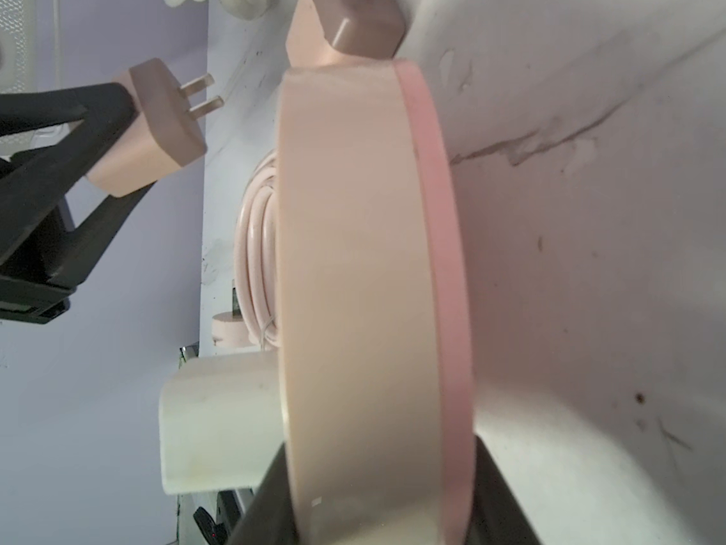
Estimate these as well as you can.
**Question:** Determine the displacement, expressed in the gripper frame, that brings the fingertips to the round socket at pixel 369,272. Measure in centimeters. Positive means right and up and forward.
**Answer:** [-0.2, 4.9, -0.4]

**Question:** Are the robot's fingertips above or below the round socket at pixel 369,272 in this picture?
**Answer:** below

